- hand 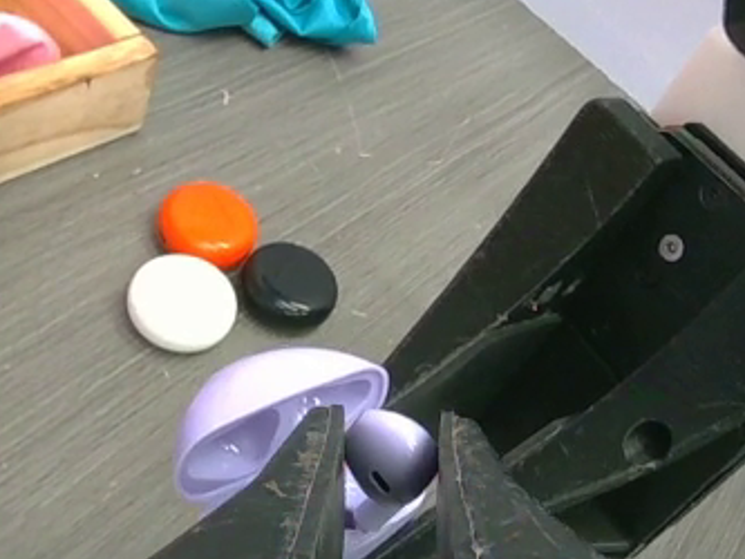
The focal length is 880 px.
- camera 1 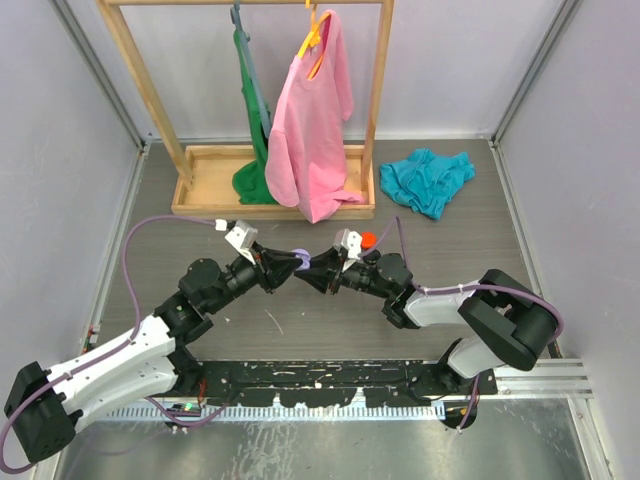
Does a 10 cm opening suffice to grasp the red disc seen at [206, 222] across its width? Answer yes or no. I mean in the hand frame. Yes
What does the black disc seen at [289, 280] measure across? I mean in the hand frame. 4.8 cm
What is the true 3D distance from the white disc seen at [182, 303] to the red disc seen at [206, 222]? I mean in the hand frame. 5.0 cm
